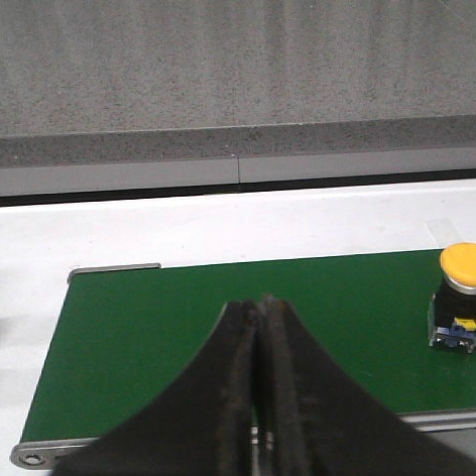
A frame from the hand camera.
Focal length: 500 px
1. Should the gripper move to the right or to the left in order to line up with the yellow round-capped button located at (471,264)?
right
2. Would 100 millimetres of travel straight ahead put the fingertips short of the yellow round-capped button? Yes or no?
yes
